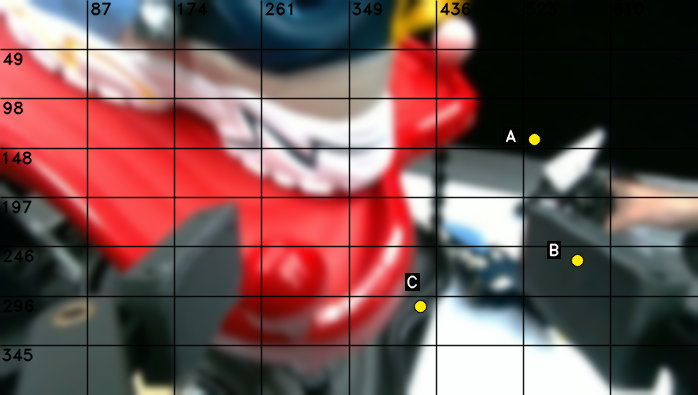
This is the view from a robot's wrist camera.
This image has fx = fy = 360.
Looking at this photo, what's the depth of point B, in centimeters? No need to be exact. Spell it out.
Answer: Eight centimetres
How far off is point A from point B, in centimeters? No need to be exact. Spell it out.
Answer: One hundred sixty-three centimetres
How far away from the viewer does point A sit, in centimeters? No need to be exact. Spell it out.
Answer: One hundred fifty-one centimetres
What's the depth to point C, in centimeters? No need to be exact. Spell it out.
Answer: Thirty-seven centimetres
